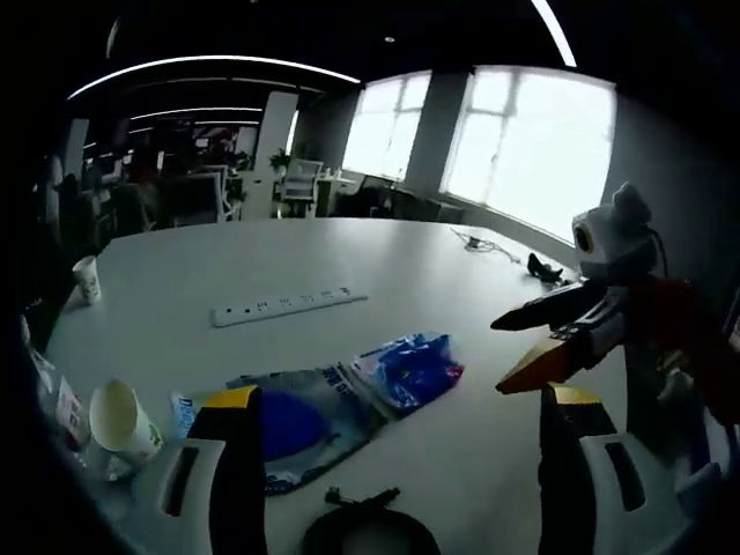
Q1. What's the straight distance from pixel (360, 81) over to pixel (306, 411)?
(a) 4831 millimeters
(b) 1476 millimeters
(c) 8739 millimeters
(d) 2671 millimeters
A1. (a)

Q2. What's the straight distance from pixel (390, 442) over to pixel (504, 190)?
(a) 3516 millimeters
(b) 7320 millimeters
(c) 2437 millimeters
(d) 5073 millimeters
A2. (c)

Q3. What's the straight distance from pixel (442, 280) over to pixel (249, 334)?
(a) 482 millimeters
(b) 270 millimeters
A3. (a)

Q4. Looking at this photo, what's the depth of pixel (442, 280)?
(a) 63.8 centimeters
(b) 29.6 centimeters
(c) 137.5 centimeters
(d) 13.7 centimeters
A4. (a)

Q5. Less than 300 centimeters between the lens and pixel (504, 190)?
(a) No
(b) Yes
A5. (b)

